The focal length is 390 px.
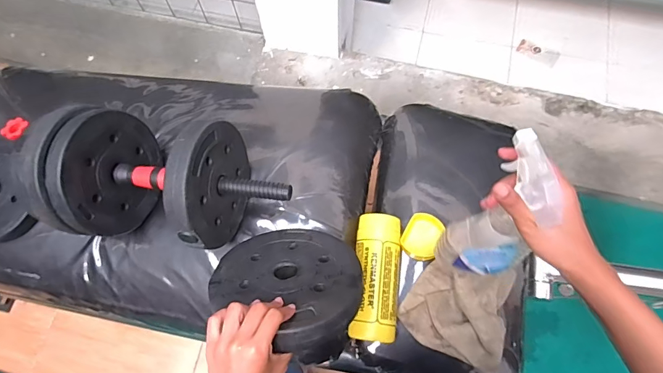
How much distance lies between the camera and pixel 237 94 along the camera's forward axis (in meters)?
0.81

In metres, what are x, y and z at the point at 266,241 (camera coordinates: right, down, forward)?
(-0.094, 0.079, 0.564)

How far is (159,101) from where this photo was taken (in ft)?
2.44

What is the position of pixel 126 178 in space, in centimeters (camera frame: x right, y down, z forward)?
(-30.3, -1.1, 56.2)

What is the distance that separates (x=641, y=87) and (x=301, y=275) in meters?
1.93

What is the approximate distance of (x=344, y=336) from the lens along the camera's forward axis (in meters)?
0.58

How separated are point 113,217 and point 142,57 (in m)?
1.18

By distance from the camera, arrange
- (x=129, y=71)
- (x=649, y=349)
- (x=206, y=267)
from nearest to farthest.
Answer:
(x=649, y=349) < (x=206, y=267) < (x=129, y=71)

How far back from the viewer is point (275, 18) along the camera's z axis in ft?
4.48

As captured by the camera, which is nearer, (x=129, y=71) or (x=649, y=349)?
(x=649, y=349)

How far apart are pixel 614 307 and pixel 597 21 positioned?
1906mm

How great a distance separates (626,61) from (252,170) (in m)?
1.85

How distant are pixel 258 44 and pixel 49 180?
46.03 inches

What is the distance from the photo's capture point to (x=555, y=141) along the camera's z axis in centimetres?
133.5

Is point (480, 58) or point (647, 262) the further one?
point (480, 58)

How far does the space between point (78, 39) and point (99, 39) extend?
0.08 meters

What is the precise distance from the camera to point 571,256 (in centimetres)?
37.1

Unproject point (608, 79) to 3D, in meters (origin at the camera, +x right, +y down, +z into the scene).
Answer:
(1.170, -0.452, 1.746)

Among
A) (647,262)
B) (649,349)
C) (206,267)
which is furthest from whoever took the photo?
(647,262)

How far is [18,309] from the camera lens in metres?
1.18

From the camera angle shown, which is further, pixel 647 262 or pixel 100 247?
pixel 647 262

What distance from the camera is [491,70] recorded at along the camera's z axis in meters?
1.75

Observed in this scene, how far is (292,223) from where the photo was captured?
62.8 cm
